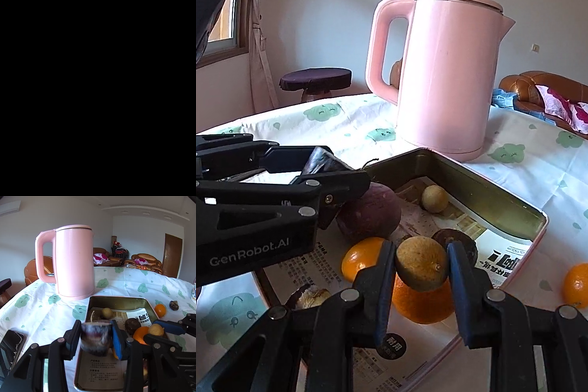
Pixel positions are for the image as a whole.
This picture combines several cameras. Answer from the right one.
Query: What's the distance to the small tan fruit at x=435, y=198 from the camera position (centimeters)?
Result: 22.4 cm.
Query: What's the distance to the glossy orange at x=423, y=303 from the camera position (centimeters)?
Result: 12.4 cm.
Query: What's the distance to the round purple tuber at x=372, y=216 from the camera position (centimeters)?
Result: 16.7 cm.
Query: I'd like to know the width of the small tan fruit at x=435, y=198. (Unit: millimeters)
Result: 28 mm.
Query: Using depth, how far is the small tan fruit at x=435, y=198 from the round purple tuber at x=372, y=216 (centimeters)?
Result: 7.5 cm.
